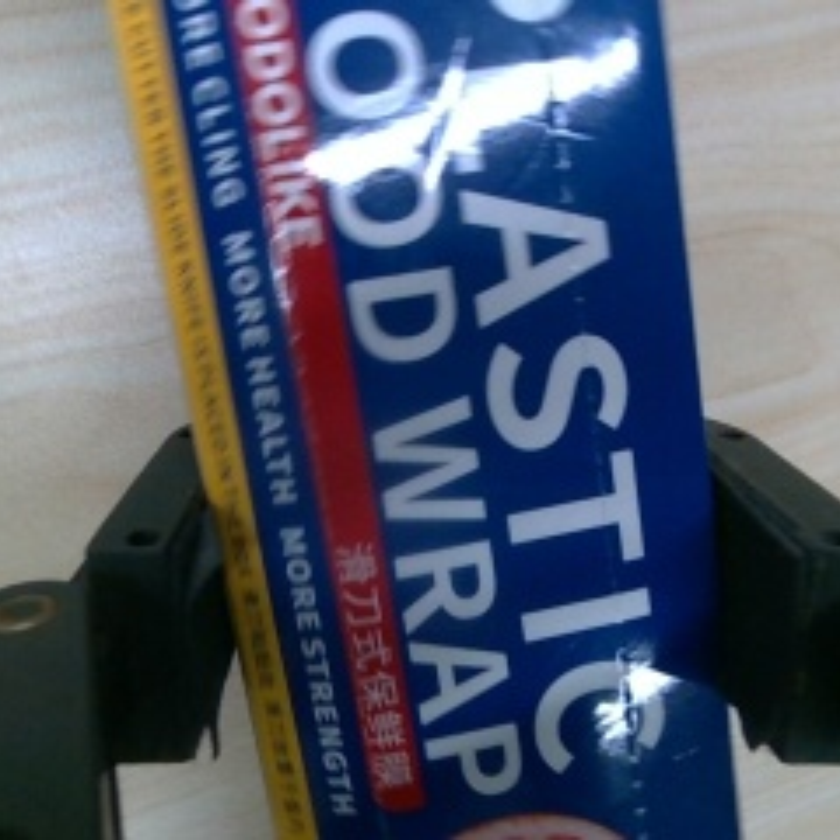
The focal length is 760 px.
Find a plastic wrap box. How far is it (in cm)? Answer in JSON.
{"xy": [442, 383], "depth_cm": 7.6}
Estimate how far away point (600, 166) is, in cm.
7.5
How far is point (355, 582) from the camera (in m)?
0.078
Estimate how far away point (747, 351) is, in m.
0.140
